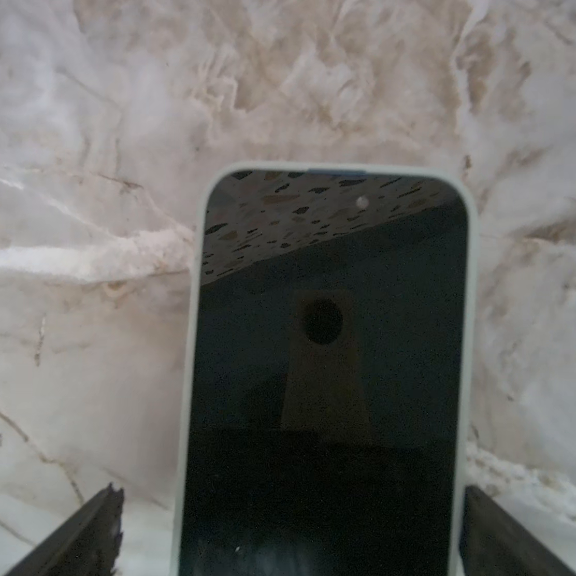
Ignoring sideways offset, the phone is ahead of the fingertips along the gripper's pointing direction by 0.6 inches.
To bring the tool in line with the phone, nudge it right.
